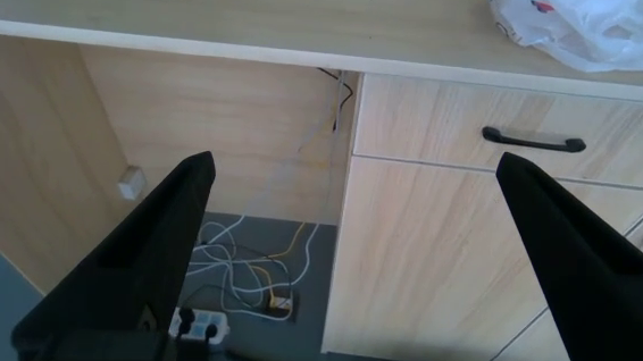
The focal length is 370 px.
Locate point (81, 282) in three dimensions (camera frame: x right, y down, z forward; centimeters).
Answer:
(-4.9, 2.1, 7.8)

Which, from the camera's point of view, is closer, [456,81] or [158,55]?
[456,81]

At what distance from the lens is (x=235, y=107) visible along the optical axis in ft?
3.466

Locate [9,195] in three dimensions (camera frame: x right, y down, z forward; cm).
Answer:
(-70.9, 3.4, 86.4)

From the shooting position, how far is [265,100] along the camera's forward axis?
102.9 cm

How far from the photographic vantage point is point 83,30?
0.426m

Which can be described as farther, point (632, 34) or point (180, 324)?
point (180, 324)

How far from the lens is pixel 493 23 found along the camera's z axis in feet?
1.628

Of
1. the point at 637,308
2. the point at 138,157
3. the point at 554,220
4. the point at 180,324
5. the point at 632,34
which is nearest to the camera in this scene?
the point at 637,308

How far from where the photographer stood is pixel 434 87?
1.407 ft

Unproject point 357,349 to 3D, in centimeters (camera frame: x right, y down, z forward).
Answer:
(9.8, 45.2, 99.5)

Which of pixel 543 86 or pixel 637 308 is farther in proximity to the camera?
pixel 543 86

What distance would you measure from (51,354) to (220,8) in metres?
0.503

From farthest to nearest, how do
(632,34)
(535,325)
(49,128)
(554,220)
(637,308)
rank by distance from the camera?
(49,128) > (535,325) > (632,34) > (554,220) > (637,308)

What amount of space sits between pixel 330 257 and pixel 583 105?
973mm

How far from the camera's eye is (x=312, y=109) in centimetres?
103.2

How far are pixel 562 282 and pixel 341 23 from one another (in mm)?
444

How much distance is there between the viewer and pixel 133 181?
1251 mm

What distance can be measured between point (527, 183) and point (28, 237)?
1153 mm

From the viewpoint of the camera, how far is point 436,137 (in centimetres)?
47.8

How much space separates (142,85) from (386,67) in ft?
2.789

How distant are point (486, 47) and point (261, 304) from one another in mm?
995

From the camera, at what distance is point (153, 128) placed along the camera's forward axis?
1146 mm
